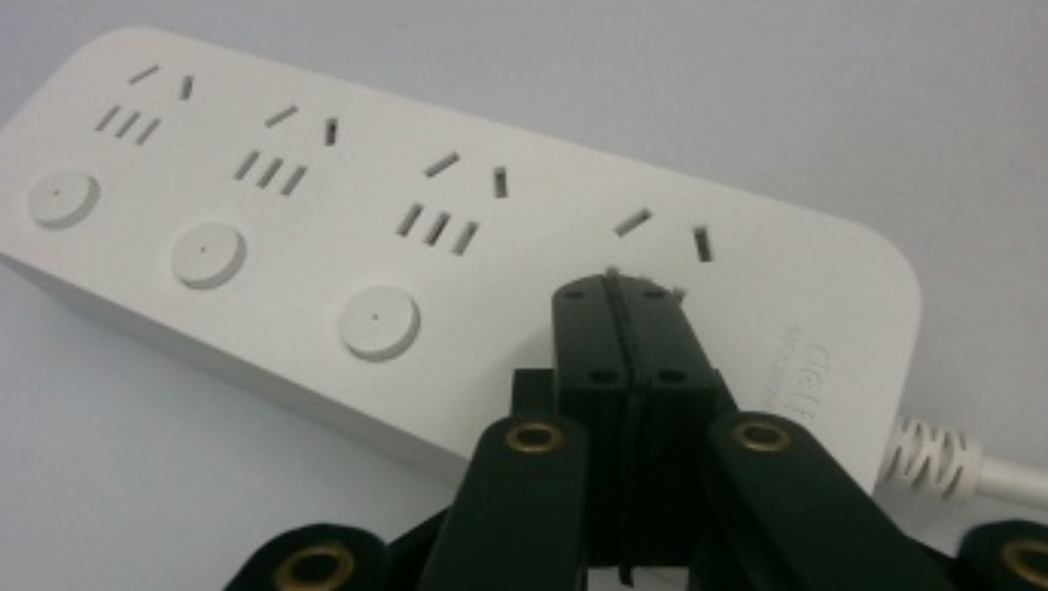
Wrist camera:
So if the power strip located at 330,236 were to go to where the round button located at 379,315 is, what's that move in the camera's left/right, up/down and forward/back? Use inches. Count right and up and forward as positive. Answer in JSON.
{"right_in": 0.5, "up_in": -0.7, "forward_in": -0.5}
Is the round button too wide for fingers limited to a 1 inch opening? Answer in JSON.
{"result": false}
